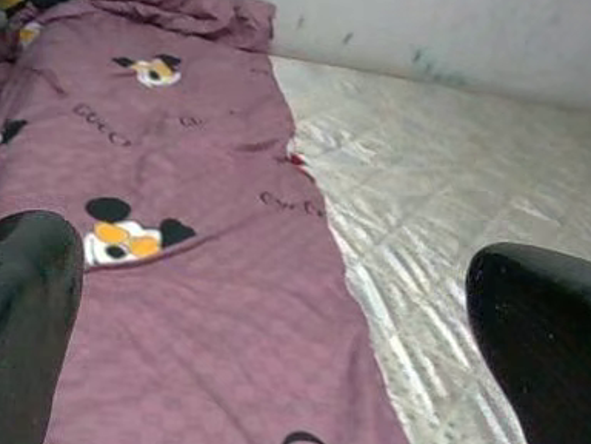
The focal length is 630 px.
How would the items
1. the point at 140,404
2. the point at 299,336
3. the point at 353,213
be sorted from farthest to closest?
the point at 353,213, the point at 299,336, the point at 140,404

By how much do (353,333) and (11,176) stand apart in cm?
46.6

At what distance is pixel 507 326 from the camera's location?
94 mm

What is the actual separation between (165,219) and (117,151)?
0.16m

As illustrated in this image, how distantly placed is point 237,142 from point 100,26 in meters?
0.43

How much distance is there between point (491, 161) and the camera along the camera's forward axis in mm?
1266

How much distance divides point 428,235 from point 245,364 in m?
0.44

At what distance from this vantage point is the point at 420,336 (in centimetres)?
74.7

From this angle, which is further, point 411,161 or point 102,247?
point 411,161

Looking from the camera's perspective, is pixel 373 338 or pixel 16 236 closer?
pixel 16 236

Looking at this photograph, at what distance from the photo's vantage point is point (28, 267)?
0.08 metres

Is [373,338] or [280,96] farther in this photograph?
[280,96]

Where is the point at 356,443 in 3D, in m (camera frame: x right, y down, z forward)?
(0.053, 0.196, 0.559)

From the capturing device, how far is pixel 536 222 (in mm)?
1088

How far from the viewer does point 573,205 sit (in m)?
1.20

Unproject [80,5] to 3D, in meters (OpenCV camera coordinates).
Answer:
(-0.424, -0.427, 1.190)

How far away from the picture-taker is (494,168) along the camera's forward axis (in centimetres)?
123.3

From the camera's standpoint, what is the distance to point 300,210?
2.846 ft

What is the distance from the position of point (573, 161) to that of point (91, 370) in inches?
46.59

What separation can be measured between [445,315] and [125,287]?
39.9 cm

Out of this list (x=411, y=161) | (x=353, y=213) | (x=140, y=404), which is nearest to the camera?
(x=140, y=404)

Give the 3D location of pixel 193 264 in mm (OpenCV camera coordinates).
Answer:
(-119, 49, 712)

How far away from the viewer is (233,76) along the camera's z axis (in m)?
1.16
